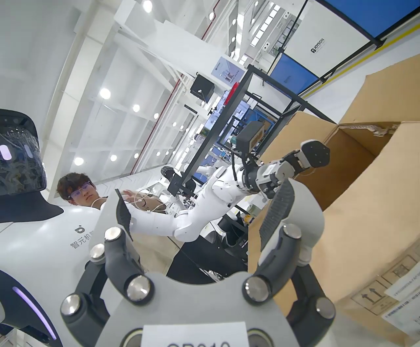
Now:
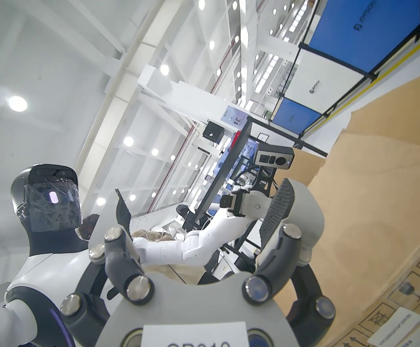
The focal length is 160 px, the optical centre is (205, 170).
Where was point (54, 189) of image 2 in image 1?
[5, 141]
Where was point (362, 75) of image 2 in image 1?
[368, 40]
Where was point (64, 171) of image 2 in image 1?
[17, 118]
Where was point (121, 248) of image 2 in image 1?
on the gripper
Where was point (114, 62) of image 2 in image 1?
out of view
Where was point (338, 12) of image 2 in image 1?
out of view
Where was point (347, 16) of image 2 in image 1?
out of view
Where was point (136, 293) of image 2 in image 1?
on the gripper
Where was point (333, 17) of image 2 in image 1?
out of view
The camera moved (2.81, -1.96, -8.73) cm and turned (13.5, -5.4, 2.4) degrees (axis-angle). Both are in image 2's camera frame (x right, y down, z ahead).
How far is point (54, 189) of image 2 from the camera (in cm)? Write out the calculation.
Match in image 1: (5, 141)
Lens distortion: too large to triangulate
Depth by eye ≈ 44.5 cm
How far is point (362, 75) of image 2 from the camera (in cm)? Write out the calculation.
Match in image 1: (368, 40)
Lens distortion: too large to triangulate
Depth by eye ≈ 200.0 cm
